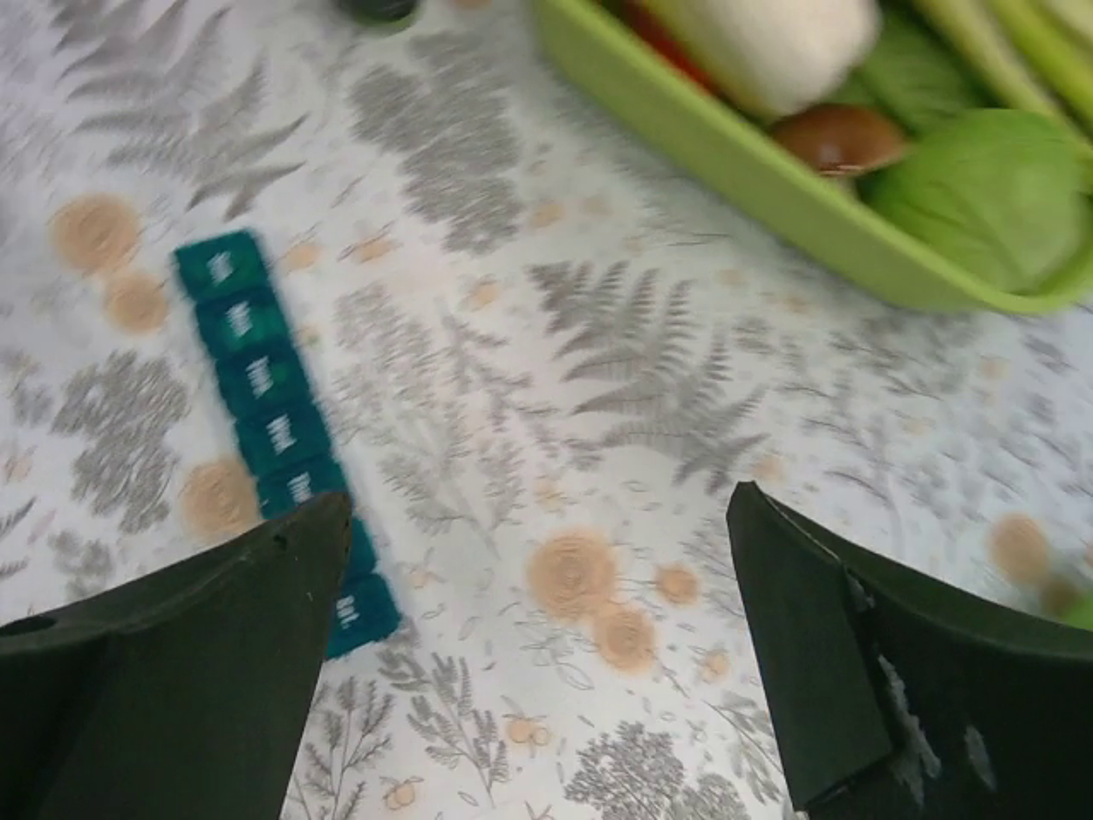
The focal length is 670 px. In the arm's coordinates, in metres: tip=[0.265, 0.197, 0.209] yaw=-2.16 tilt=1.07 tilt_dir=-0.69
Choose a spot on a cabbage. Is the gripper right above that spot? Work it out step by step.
Cabbage: pixel (987, 188)
Spot straight below the gripper: (479, 527)
Offset right in the image ~ 0.228 m
Offset up in the image ~ 0.154 m
Image right, in the arm's axes = (cos(yaw), sin(yaw)) = (cos(-2.16), sin(-2.16)) = (-0.556, -0.831)
Image up, in the arm's axes = (-sin(yaw), cos(yaw)) = (0.831, -0.556)
Move = offset right * image right + offset up * image up = 0.228 * (-0.556, -0.831) + 0.154 * (0.831, -0.556) = (0.001, -0.275) m
New position = tip + move = (0.265, 0.197) + (0.001, -0.275) = (0.266, -0.078) m
Length of the move = sqrt(0.001**2 + (-0.275)**2) = 0.275 m
Lined up (within 0.02 m)? 0.275 >= 0.02, so no
